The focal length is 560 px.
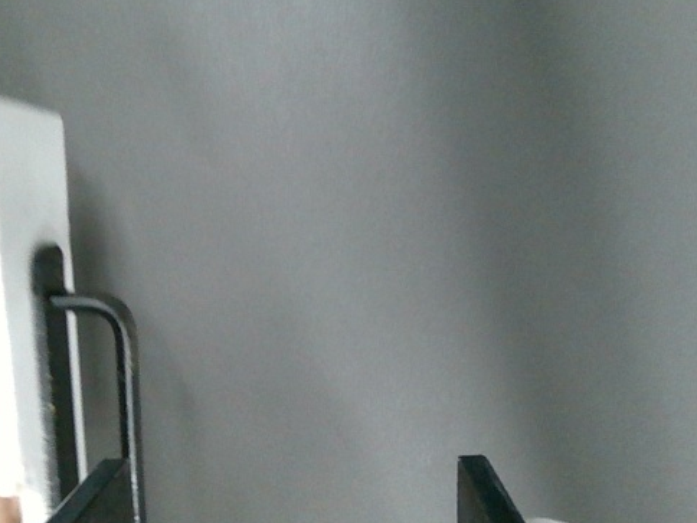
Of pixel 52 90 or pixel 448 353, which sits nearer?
pixel 52 90

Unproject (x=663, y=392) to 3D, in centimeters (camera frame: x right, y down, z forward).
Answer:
(23.9, 10.0, 42.5)

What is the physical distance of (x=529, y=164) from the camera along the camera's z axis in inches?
15.19

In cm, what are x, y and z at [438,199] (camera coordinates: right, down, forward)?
(6.1, -4.2, 38.3)

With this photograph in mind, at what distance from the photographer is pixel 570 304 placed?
0.405m

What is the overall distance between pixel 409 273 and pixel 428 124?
0.328ft

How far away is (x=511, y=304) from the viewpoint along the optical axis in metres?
0.401

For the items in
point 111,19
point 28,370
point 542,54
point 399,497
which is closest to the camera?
point 28,370

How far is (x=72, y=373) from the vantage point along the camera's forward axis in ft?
0.774

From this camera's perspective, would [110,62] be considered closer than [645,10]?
Yes

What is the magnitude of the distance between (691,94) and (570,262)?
5.47 inches

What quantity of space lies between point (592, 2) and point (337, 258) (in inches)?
9.32

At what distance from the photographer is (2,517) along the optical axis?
0.855 feet

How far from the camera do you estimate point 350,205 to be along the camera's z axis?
0.377m

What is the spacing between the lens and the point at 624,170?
39.3 centimetres

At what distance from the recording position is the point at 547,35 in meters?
0.374

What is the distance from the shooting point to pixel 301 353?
389 mm

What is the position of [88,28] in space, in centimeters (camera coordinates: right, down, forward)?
(-16.0, -14.3, 34.1)

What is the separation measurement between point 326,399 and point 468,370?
0.346 feet

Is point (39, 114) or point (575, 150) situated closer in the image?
point (39, 114)

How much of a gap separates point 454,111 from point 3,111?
0.268 m

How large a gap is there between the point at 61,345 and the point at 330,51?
240 mm

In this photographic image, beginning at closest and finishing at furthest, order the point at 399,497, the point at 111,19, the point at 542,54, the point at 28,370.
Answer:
the point at 28,370 < the point at 111,19 < the point at 542,54 < the point at 399,497
